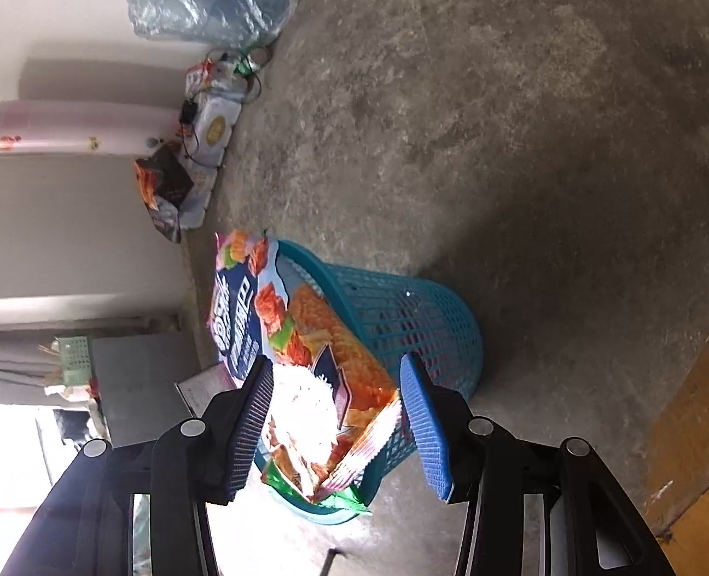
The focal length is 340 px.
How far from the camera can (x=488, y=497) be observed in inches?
2.11

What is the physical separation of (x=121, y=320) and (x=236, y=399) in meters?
1.30

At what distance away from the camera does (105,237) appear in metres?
0.97

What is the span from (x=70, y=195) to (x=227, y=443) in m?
1.40

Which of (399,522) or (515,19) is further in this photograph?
(399,522)

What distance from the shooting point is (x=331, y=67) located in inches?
20.21

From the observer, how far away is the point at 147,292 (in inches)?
41.00

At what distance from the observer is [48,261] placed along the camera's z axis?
801 millimetres

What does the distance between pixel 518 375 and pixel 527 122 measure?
27.5 centimetres

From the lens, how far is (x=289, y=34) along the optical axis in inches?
23.84

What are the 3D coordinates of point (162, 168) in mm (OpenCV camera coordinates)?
(-549, -342, 811)

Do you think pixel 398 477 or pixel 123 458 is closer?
pixel 123 458

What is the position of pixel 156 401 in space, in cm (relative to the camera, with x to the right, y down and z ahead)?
(-69.6, 41.2, 99.4)

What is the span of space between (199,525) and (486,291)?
358mm

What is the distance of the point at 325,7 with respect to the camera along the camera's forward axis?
514 mm

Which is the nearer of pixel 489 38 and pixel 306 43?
pixel 489 38

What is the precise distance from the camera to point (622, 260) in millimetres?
241
